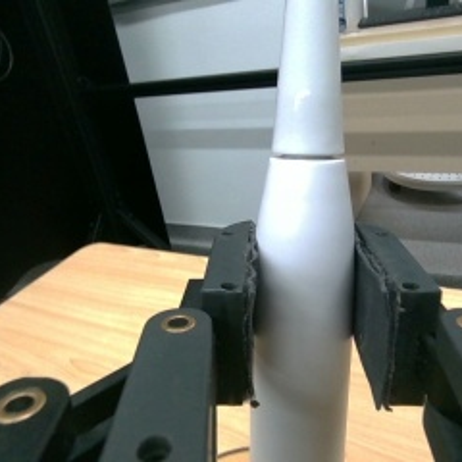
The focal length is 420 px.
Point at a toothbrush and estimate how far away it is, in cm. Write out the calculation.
Position in the image: (303, 280)
Opposite edges: (256, 229), (352, 232)
Size in the image = √((352 - 256)² + (232 - 229)²) = 96 px
Actual size ≈ 2.2 cm
Depth = focal length × actual size / size in the image = 420 × 2.2 / 96 = 9.6 cm
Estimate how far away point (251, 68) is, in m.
1.312
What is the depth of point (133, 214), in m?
1.540
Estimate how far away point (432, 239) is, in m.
1.426
